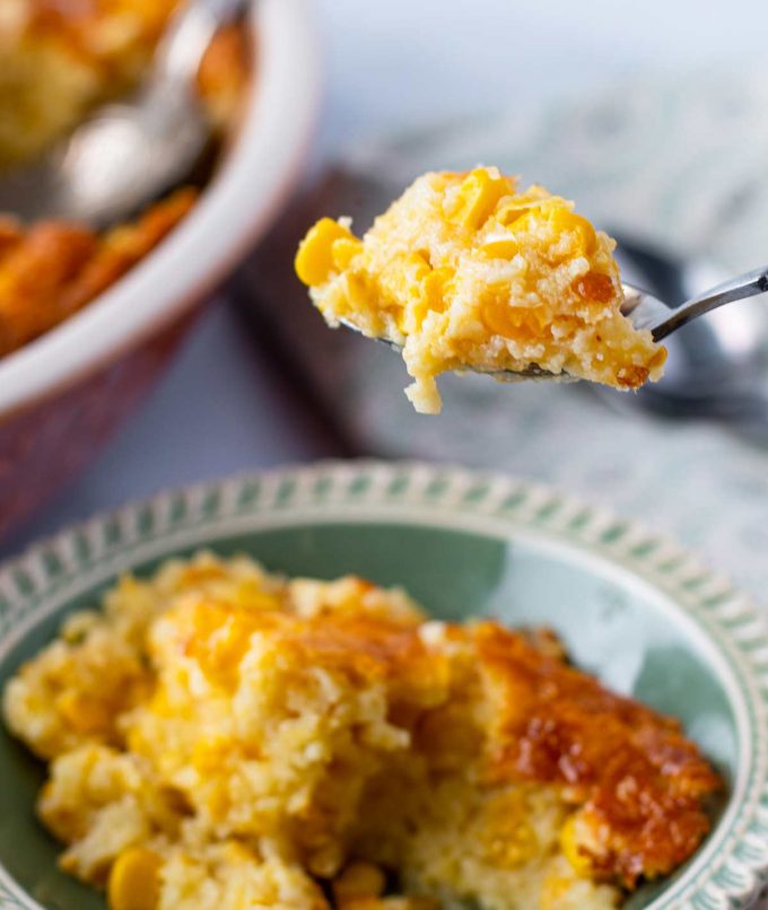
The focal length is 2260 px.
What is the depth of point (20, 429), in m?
0.44
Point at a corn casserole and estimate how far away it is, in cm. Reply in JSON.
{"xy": [482, 286], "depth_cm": 31.5}
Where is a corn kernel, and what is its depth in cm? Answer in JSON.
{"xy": [319, 251], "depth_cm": 33.5}
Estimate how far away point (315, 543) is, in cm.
41.6
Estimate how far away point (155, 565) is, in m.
0.41
